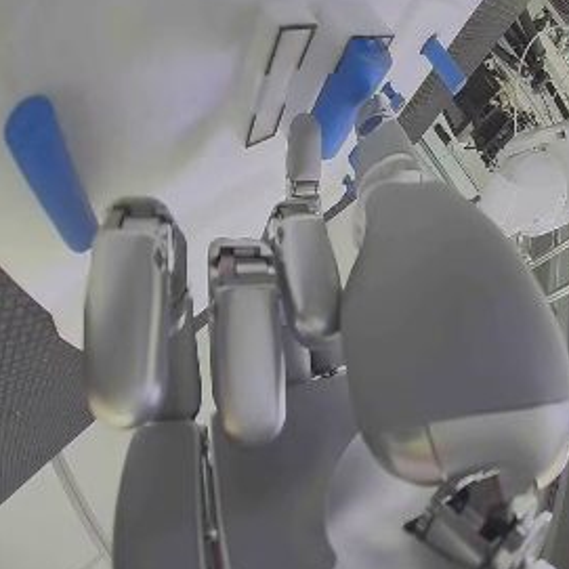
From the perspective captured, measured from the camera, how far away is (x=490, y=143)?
134.7 centimetres

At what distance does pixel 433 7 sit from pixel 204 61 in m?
0.171

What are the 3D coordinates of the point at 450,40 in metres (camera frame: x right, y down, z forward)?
(0.164, -0.199, 0.208)

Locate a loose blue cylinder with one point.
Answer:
[47,173]

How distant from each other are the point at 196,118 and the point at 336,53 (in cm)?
6.4

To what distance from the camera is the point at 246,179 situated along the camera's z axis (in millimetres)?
180

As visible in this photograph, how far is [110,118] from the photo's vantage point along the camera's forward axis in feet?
0.261

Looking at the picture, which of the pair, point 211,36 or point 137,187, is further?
point 137,187

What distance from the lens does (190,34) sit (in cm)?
7.4

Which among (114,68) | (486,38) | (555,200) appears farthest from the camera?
(486,38)

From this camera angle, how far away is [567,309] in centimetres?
162.4

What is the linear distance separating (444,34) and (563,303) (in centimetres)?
269.7

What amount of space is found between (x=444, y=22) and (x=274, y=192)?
0.624ft

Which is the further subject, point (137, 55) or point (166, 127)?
point (166, 127)

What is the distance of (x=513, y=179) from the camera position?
0.815ft

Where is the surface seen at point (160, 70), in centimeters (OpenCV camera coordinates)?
(-4.4, -5.2, 7.8)

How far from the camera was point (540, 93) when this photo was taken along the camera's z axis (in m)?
0.443

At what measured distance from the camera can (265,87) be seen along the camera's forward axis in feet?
0.333
